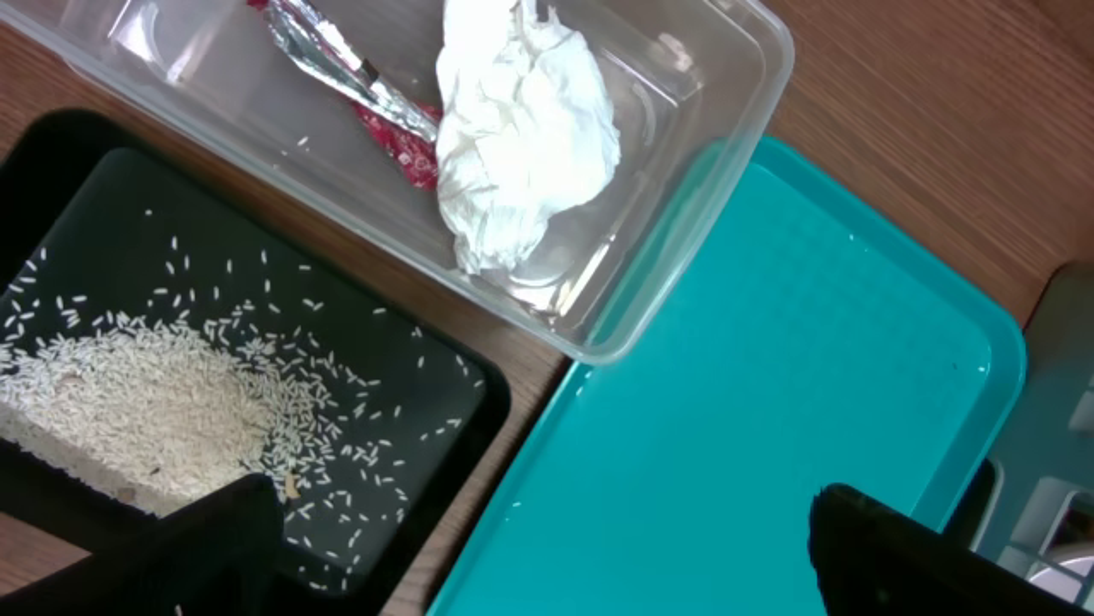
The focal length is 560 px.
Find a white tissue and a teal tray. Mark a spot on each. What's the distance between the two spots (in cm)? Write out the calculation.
White tissue: at (530, 136), depth ~ 29.3 cm
Teal tray: at (823, 368), depth ~ 39.0 cm
Gap across the image ~ 24.3 cm
Depth gap = 39.0 - 29.3 = 9.7 cm
Distance = sqrt(gap across the image**2 + depth gap**2) = sqrt(24.3**2 + 9.7**2) = 26.2 cm
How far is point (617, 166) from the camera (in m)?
0.348
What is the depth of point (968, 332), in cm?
41.0
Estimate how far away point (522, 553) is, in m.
0.357
